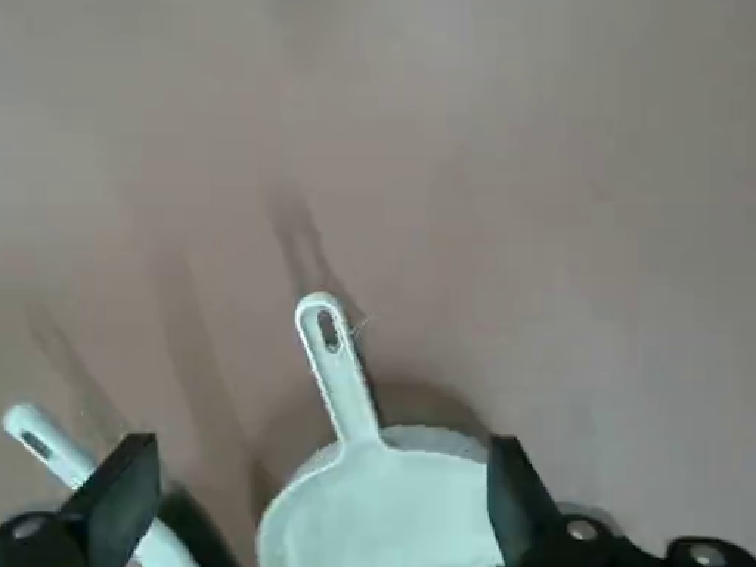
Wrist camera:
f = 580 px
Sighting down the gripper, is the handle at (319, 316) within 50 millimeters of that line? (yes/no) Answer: yes
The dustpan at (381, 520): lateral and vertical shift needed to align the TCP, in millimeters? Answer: 23 to the right, 197 down
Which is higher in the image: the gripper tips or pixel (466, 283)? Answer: pixel (466, 283)
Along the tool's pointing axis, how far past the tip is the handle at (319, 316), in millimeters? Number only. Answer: 275
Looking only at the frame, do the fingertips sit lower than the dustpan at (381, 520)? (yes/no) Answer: no
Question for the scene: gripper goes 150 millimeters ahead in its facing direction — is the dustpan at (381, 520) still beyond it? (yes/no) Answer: yes
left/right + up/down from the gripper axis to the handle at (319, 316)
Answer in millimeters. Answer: 24 to the left, 28 down
